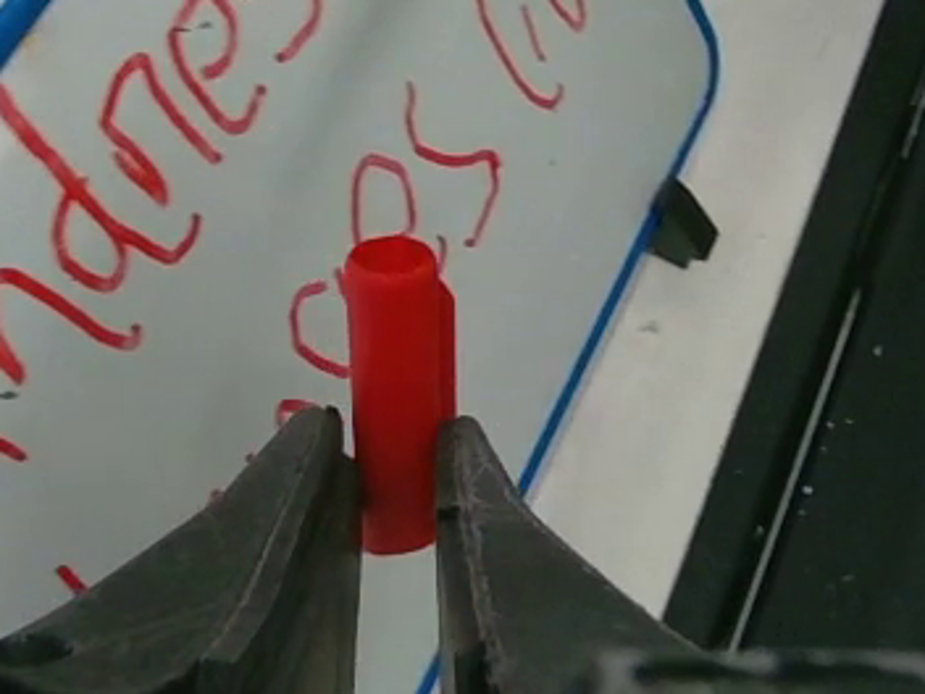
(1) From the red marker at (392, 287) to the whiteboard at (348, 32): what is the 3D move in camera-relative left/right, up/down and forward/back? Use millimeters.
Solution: Left 15 millimeters, up 62 millimeters, forward 136 millimeters.
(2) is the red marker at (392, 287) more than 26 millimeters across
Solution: No.
